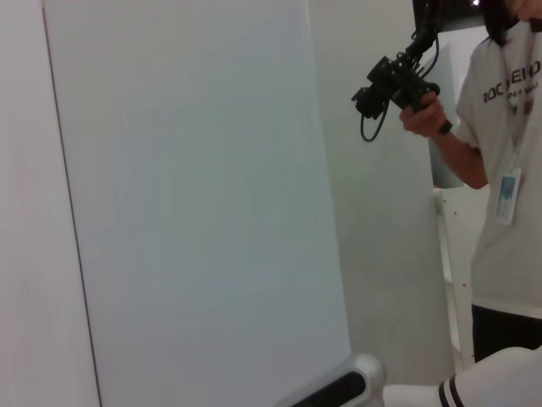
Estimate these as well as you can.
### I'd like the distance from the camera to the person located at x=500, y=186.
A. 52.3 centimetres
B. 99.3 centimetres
B.

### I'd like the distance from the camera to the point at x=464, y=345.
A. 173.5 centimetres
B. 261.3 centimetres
A.

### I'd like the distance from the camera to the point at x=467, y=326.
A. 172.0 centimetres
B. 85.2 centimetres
A.

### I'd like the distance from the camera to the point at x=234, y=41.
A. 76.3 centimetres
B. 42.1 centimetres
A.

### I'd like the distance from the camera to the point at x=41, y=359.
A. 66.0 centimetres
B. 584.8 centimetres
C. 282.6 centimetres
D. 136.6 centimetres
A.

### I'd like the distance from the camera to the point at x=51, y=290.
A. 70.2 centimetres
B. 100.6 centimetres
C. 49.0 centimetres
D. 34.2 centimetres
A.

